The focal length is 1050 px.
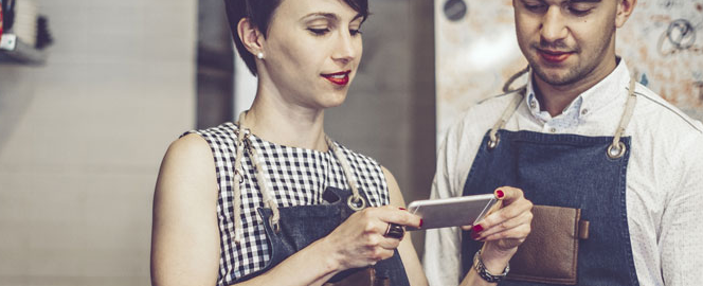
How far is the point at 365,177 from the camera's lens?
2072 mm

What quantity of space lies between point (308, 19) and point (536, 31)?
56cm

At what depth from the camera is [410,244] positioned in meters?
2.10

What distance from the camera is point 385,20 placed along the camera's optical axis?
4.01 metres

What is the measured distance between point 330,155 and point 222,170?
272 millimetres

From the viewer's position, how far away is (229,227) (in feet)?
6.03

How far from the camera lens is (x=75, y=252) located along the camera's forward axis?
367cm

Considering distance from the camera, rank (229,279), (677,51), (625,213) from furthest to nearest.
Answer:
(677,51) > (625,213) > (229,279)

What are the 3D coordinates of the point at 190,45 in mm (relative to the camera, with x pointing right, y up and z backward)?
(-572, 347, -3682)

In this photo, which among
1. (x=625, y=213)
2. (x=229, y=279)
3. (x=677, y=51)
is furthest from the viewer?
(x=677, y=51)

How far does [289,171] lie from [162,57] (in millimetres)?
1871

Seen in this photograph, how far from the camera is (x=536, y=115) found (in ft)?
7.63

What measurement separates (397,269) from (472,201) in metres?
0.42

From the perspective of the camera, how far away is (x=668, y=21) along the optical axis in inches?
128

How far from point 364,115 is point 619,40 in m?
1.10

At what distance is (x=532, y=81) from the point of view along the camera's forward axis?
2.35m

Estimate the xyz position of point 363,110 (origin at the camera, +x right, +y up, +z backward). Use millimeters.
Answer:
(45, 123, -4012)

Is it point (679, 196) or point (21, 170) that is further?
point (21, 170)

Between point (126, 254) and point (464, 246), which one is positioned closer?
point (464, 246)

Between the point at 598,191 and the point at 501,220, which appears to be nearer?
the point at 501,220

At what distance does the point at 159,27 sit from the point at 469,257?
5.90 feet

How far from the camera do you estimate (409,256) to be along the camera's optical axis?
2102 millimetres

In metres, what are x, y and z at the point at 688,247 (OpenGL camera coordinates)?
(0.65, -0.20, -2.09)
